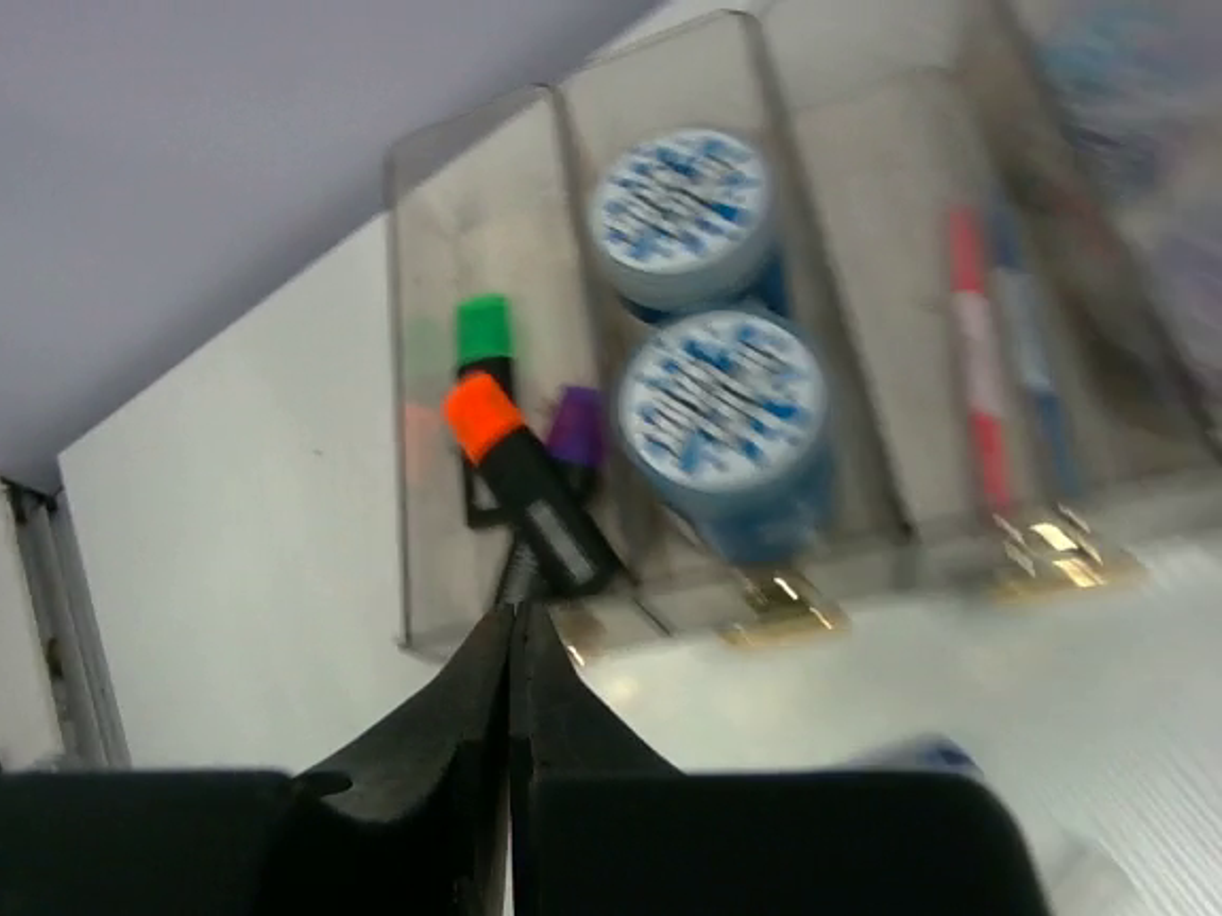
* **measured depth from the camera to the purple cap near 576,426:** 0.322 meters
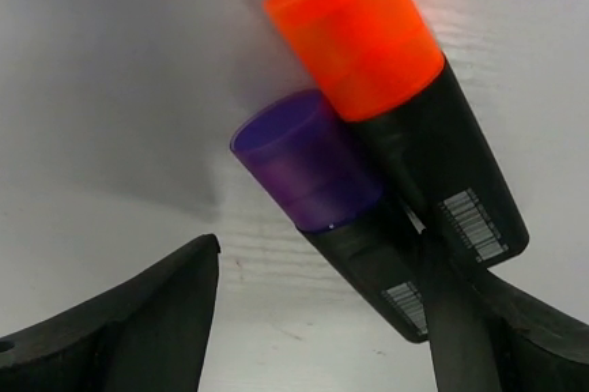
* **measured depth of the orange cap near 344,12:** 0.104 meters
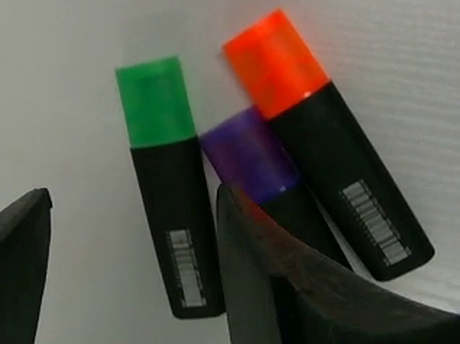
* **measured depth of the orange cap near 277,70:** 0.201 meters
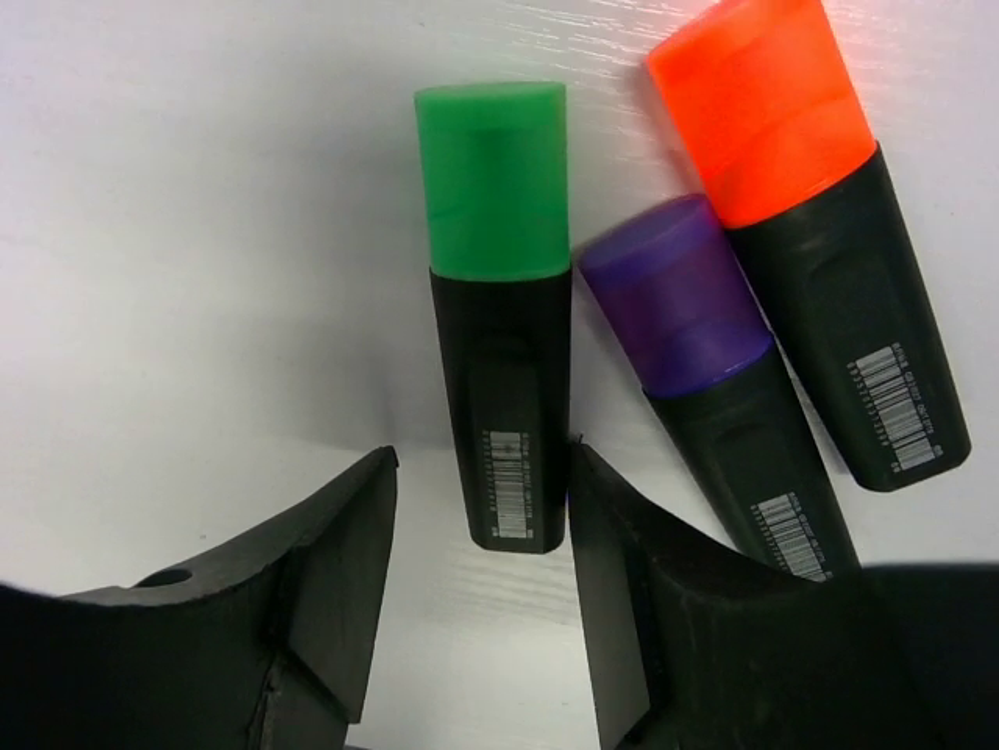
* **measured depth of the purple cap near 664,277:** 0.110 meters
